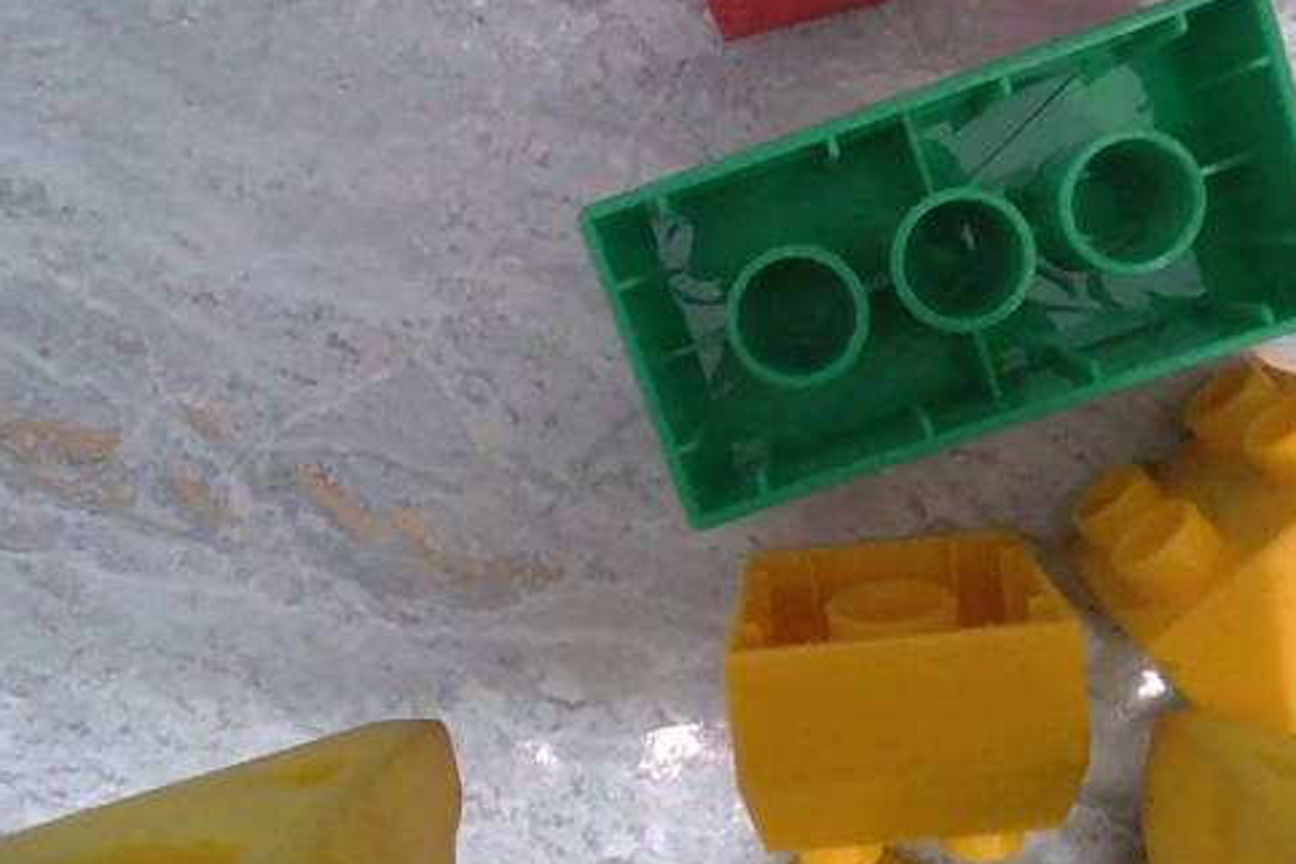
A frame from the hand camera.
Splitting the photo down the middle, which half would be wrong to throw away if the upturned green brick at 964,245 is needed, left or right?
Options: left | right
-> right
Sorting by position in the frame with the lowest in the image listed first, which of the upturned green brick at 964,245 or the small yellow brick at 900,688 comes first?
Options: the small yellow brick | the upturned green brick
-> the small yellow brick
